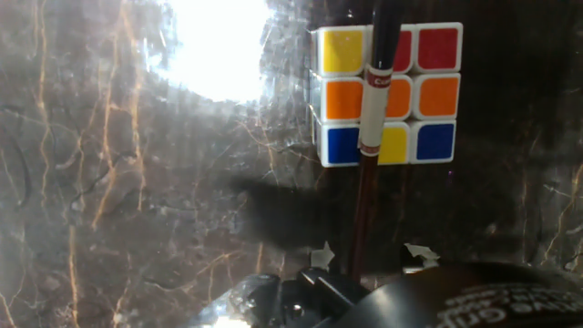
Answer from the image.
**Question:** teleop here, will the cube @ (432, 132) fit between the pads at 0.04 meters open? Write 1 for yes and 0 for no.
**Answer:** 1

